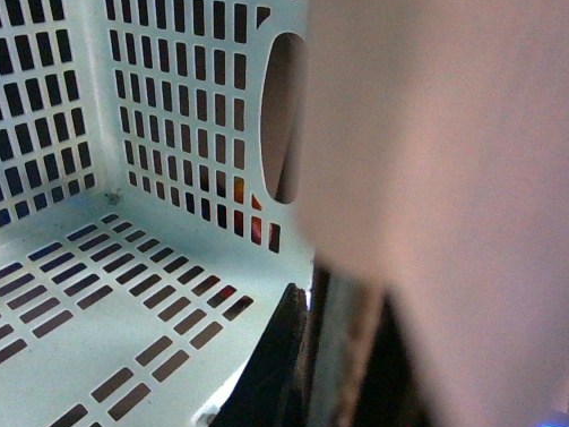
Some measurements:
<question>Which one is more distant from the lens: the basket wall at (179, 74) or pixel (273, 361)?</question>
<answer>The basket wall at (179, 74) is further.</answer>
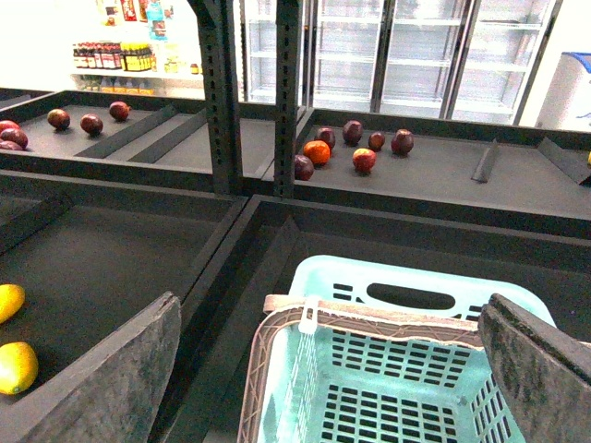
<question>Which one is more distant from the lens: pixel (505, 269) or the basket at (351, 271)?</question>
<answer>Pixel (505, 269) is further.</answer>
